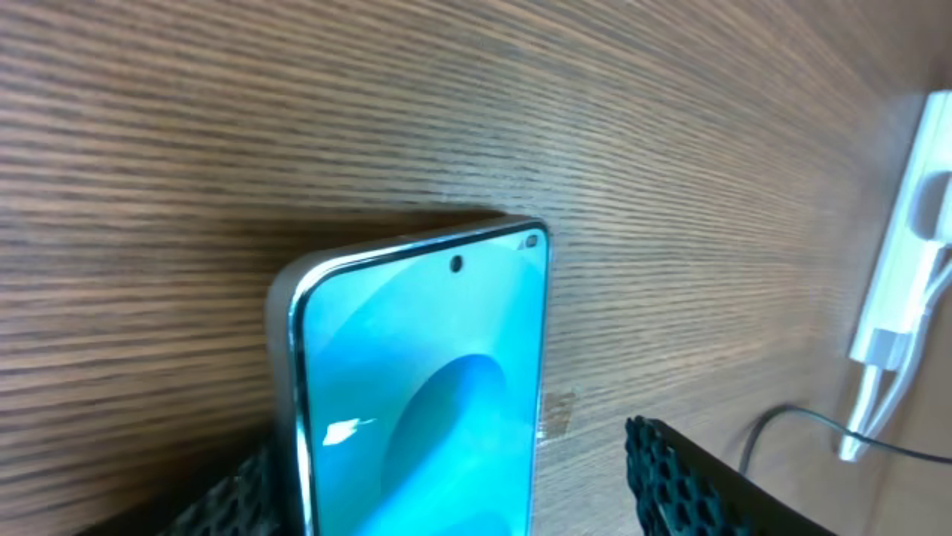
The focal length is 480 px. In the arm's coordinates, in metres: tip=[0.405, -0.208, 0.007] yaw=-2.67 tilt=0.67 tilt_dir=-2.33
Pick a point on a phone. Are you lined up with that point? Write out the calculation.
Phone: at (405, 314)
Going straight down, the gripper lands at: (446, 419)
Offset right in the picture ≈ -0.011 m
Offset up in the picture ≈ 0.026 m
Picture right, in the arm's axes = (cos(yaw), sin(yaw)) = (cos(-2.67), sin(-2.67)) = (-0.891, -0.454)
Picture up, in the arm's axes = (-sin(yaw), cos(yaw)) = (0.454, -0.891)
Move = offset right · picture right + offset up · picture up = -0.011 · (-0.891, -0.454) + 0.026 · (0.454, -0.891) = (0.022, -0.018) m
New position = tip + move = (0.405, -0.208) + (0.022, -0.018) = (0.427, -0.226) m
Distance to move = √(0.022² + (-0.018)²) = 0.028 m
Lined up (within 0.02 m)? 0.028 ≥ 0.02, so no
